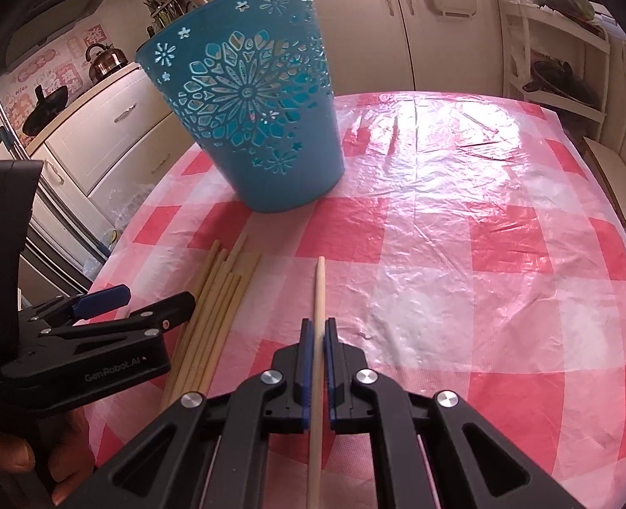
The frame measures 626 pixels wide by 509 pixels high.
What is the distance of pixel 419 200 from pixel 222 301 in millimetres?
151

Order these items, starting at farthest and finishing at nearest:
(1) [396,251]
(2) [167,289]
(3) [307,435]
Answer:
(2) [167,289]
(1) [396,251]
(3) [307,435]

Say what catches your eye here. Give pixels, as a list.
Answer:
- white rack (562, 69)

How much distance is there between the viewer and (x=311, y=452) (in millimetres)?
91

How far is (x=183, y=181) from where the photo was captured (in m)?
0.295

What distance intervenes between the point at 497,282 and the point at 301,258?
0.394 feet

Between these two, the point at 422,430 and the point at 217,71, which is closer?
the point at 422,430

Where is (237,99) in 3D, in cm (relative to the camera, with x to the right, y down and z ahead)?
(-4.2, -8.6, 11.9)

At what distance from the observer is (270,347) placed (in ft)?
0.437

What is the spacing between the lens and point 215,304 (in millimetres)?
162

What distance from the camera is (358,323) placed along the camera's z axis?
5.01 inches

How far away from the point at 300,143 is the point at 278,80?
0.047 metres

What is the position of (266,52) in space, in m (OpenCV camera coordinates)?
(-0.025, -0.107, 0.102)

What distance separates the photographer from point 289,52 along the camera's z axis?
10.9 cm

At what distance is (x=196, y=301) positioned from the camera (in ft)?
0.553

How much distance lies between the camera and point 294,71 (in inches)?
4.71

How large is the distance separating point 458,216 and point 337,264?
0.086 metres

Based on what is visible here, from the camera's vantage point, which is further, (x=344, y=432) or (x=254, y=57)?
(x=254, y=57)
